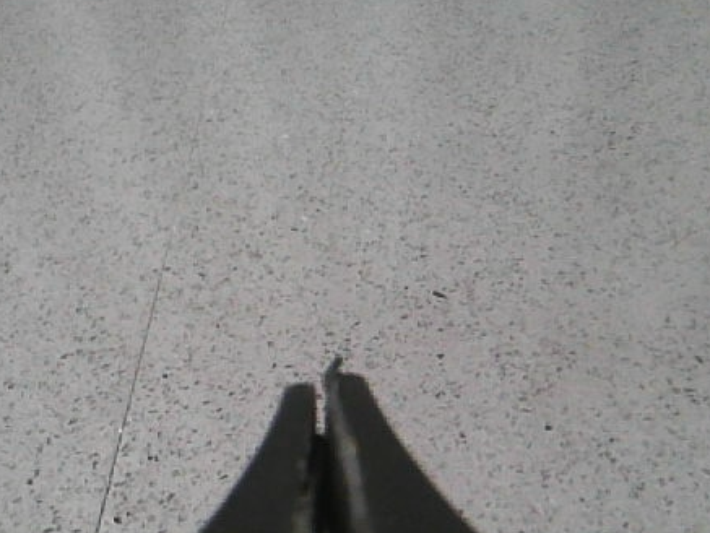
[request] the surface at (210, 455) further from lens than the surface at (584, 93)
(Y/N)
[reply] N.
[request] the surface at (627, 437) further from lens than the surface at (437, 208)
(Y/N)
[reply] N.
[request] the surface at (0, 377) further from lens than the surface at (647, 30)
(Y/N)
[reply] N.
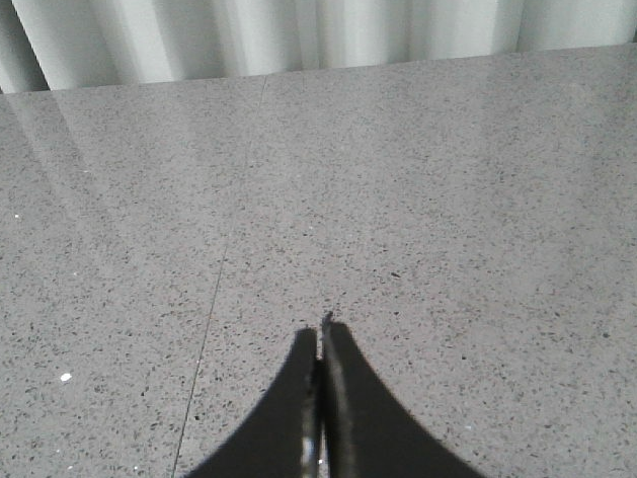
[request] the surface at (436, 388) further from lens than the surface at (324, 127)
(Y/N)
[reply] N.
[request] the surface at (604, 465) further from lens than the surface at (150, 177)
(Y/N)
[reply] N.
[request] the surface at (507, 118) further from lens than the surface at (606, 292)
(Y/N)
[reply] Y.
